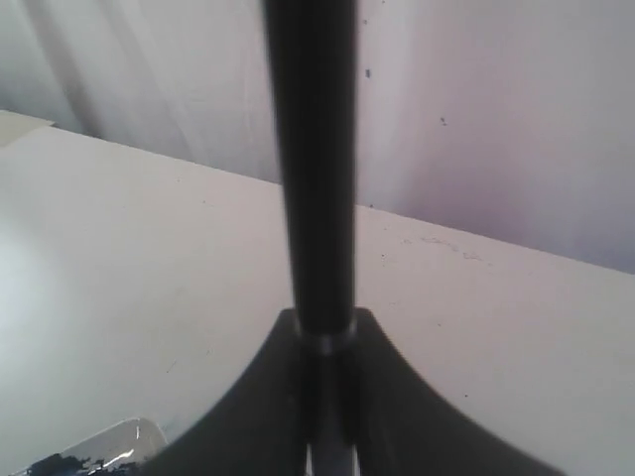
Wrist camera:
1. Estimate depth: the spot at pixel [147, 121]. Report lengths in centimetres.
112.1 cm.
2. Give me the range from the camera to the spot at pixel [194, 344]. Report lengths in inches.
20.6 in.
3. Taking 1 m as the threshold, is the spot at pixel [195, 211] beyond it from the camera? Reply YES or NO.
NO.
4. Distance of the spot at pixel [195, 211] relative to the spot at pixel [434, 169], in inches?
13.7 in.
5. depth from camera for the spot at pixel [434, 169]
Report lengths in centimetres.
64.0 cm.
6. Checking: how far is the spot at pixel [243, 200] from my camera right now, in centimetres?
72.2 cm.
